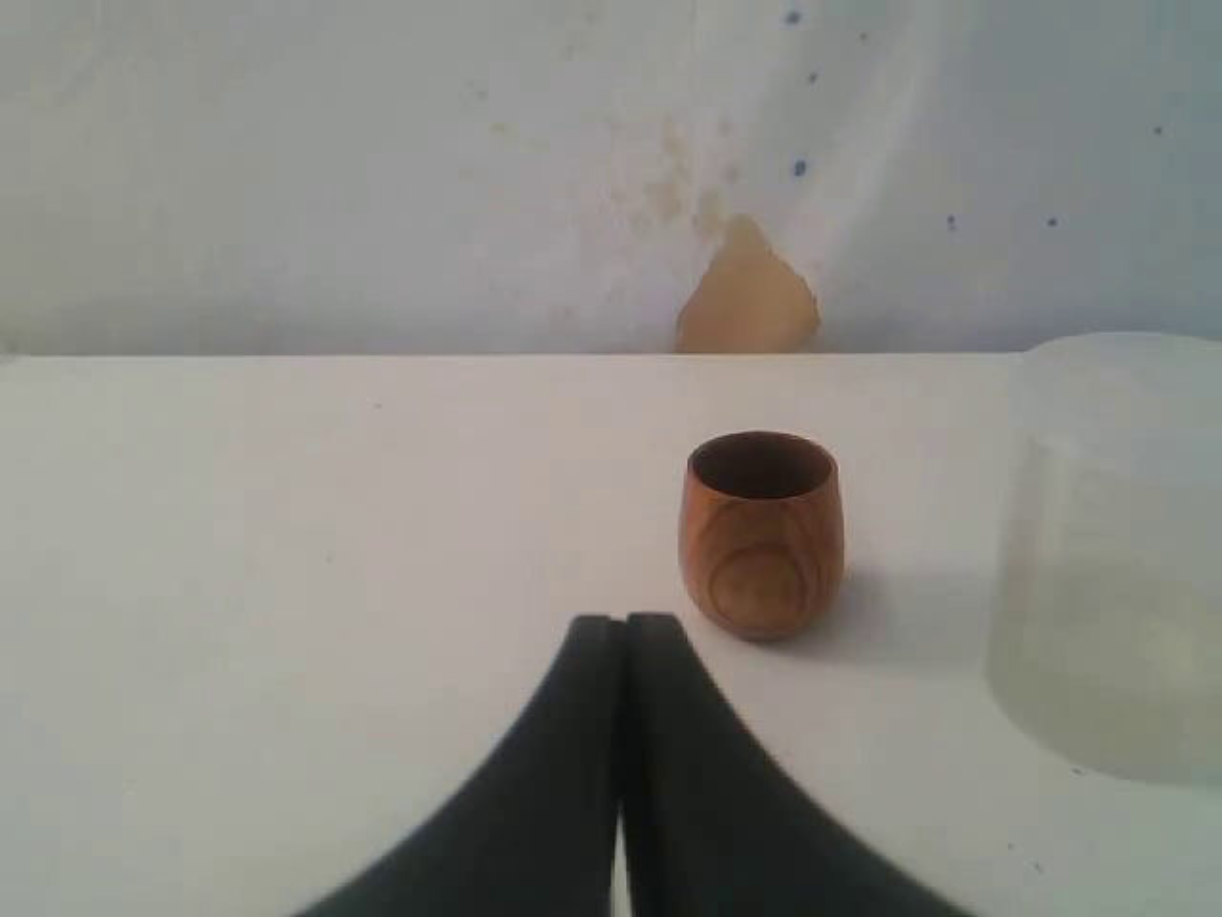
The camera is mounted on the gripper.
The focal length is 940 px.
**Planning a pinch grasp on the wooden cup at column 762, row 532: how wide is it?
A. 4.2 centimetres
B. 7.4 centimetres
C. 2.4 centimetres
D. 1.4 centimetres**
B

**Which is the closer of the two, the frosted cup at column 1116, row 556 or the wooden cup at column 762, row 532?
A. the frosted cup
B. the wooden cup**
A

